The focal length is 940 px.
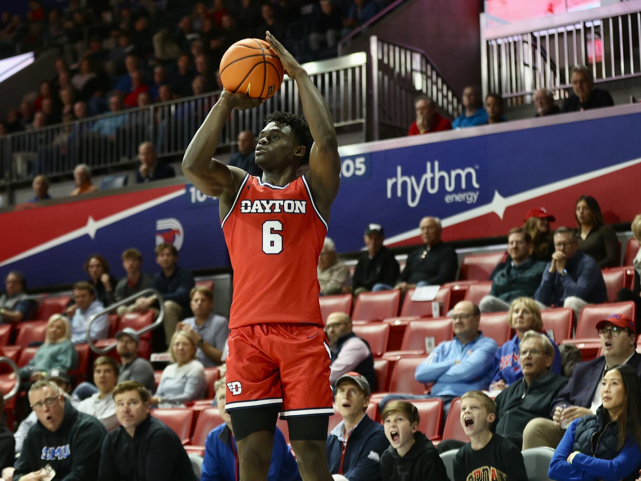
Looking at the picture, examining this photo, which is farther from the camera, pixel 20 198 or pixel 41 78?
pixel 41 78

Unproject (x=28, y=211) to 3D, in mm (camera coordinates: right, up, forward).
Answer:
(-3811, 378, 12385)

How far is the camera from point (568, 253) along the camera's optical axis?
24.3 ft

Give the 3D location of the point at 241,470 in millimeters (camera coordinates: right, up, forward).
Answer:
(-295, -864, 3552)

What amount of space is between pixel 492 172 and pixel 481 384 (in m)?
3.31

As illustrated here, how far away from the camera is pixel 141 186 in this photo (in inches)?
453

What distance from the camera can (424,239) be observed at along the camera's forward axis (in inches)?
356

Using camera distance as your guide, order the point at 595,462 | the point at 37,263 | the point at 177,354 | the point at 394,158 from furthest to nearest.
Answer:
the point at 37,263 → the point at 394,158 → the point at 177,354 → the point at 595,462

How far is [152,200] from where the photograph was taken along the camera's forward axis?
11354mm

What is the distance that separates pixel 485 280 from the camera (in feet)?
28.0

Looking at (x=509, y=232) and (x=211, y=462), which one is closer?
(x=211, y=462)

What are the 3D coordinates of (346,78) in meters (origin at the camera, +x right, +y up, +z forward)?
(0.31, 1.88, 10.95)

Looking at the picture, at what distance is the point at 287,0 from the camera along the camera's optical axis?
44.8 feet

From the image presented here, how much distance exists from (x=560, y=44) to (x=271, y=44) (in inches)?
322

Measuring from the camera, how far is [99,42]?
1590 centimetres

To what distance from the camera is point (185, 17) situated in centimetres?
1464

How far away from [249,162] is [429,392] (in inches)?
171

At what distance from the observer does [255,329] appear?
3586mm

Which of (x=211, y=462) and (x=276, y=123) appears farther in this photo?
(x=211, y=462)

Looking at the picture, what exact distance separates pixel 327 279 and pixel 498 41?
13.6ft

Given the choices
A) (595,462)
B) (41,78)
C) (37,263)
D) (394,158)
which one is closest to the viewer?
(595,462)

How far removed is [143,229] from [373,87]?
10.7 ft

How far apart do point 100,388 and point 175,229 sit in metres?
3.87
